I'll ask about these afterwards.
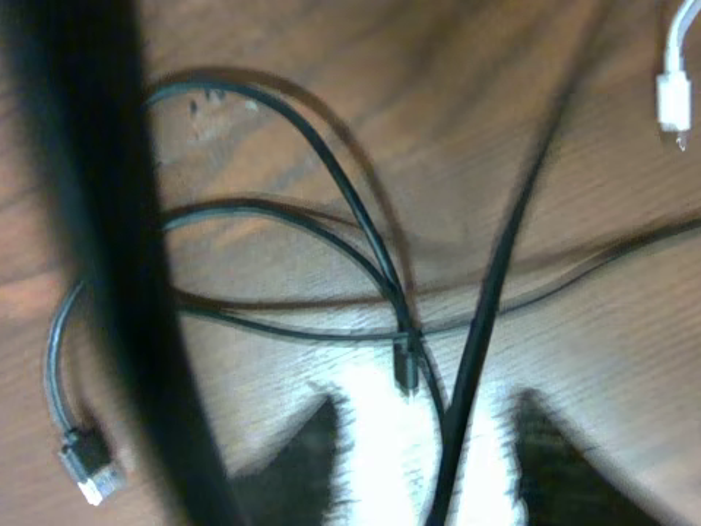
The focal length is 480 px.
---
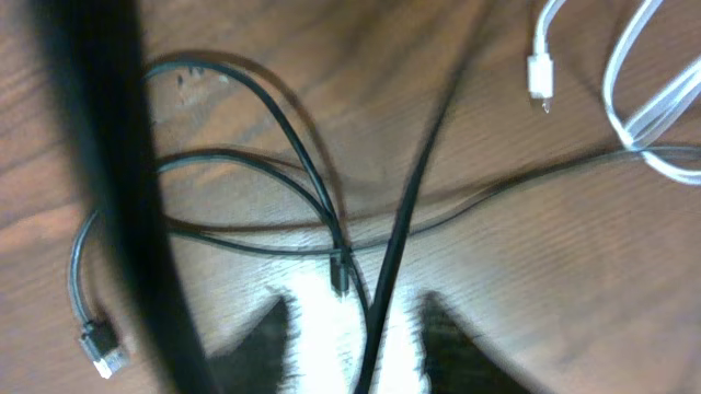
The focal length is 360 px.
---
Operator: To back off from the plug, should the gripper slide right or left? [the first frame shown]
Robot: right
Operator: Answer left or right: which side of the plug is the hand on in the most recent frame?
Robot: right
